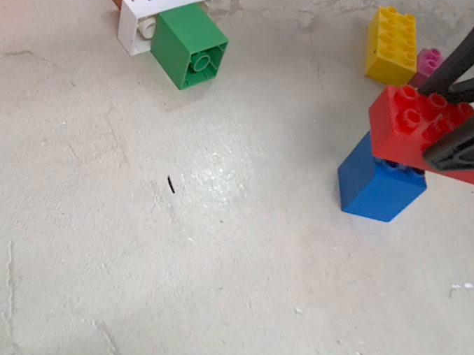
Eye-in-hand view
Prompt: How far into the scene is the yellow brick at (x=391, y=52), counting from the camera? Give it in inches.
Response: Approximately 14 in.

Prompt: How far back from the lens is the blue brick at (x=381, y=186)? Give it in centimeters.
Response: Approximately 27 cm.

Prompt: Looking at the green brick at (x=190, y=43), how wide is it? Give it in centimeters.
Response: Roughly 4 cm.

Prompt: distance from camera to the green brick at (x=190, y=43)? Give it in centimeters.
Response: Around 30 cm.

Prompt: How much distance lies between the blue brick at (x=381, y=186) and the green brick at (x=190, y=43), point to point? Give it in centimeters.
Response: approx 14 cm

